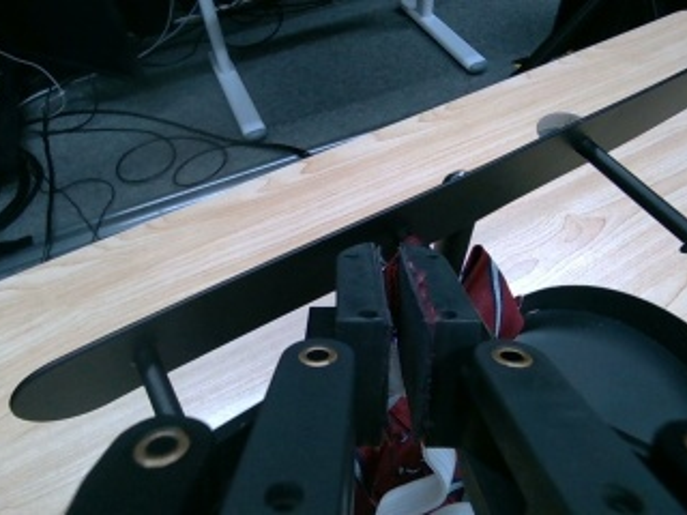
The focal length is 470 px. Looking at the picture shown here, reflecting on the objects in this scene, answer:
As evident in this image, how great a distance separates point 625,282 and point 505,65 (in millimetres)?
1426

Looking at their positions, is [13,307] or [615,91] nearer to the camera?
[13,307]

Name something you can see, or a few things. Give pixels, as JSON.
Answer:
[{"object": "black rack", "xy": [338, 267]}]

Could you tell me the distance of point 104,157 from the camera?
1.36 metres

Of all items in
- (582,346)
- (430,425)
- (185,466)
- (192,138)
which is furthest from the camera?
(192,138)

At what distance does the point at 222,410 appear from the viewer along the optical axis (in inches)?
11.13

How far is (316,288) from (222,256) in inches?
10.41

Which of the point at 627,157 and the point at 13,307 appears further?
the point at 627,157

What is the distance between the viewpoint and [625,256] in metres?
0.33

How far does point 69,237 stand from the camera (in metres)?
1.20

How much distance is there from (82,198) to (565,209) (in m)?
1.28

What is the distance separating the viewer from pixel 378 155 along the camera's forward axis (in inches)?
15.73

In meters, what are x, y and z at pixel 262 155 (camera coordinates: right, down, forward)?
(-0.229, -0.290, 1.329)

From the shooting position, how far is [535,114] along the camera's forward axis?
0.42 meters

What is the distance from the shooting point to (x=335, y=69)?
154.9 cm

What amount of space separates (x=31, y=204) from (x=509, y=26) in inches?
65.10

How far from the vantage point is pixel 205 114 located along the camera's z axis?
1450mm

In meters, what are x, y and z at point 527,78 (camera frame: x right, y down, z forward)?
(0.177, -0.173, 0.448)
